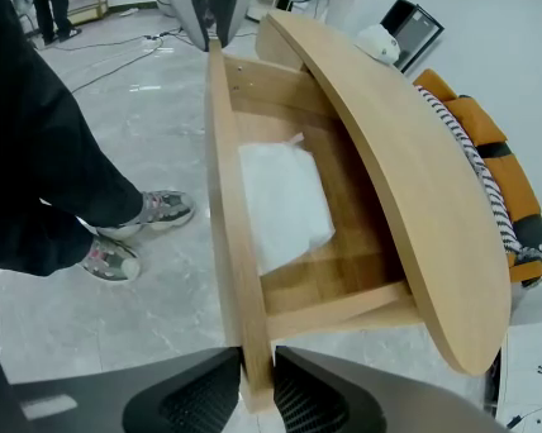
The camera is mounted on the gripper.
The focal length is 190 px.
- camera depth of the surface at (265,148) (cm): 17.1
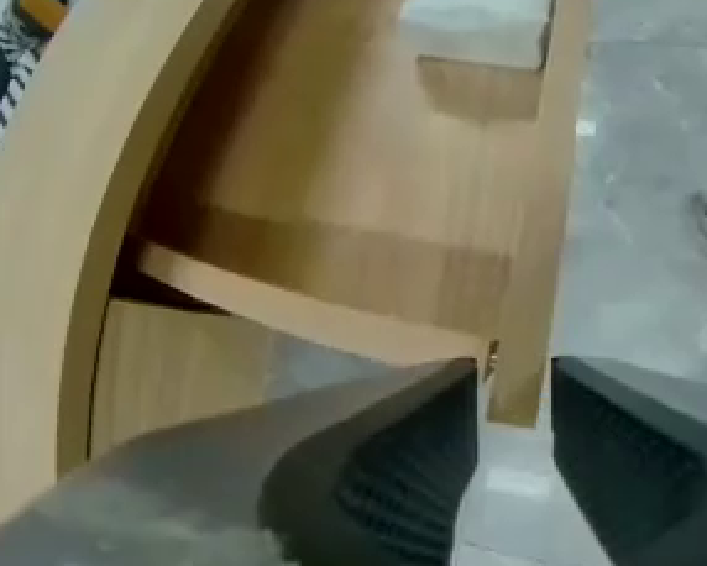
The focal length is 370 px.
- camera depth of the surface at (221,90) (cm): 28.3
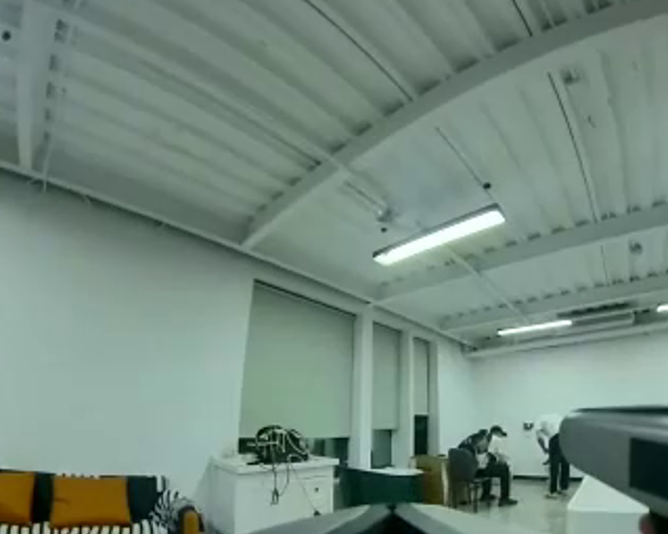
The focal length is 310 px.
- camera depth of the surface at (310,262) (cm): 342.3
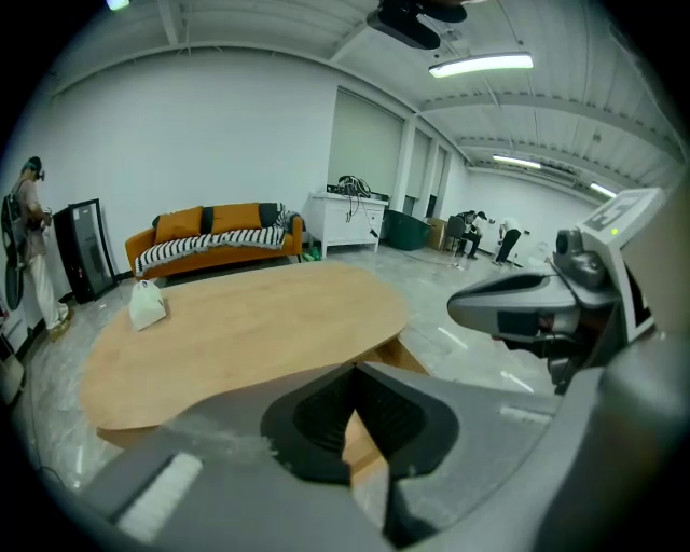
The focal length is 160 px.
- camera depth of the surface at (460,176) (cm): 354.4
